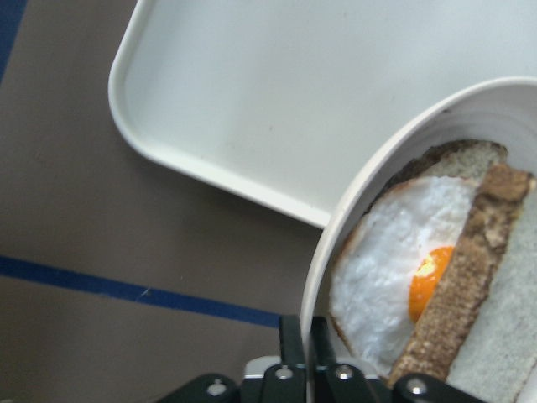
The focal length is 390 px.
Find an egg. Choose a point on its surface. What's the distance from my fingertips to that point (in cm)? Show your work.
Where the fingertips would meet: at (300, 342), depth ≈ 16.0 cm
Egg: at (392, 262), depth ≈ 15.8 cm
Forward = object depth − fingertip depth = 15.8 − 16.0 = -0.2 cm
Right of the fingertips ≈ 3.7 cm
Down from the fingertips ≈ -3.3 cm
Distance = √(forward² + right² + down²) = √((-0.2)² + 3.7² + (-3.3)²) = 5.0 cm
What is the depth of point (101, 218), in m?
0.201
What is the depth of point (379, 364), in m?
0.167
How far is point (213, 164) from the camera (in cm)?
21.3
